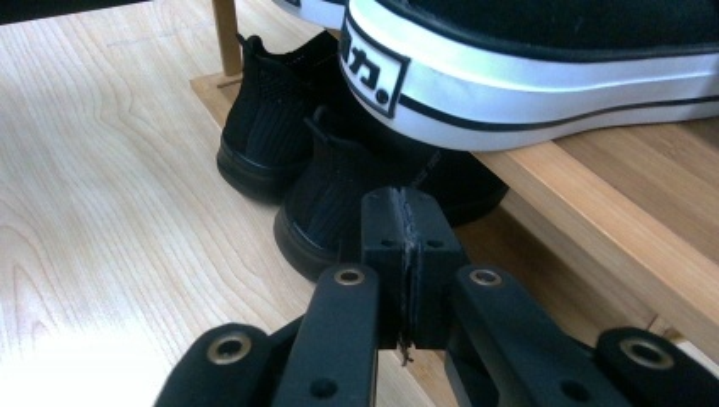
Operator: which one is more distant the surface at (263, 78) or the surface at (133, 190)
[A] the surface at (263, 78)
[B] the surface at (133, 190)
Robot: B
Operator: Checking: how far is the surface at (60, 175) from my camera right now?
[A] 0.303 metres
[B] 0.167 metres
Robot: A
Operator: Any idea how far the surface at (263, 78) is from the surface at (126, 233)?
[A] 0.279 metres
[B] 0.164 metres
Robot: B
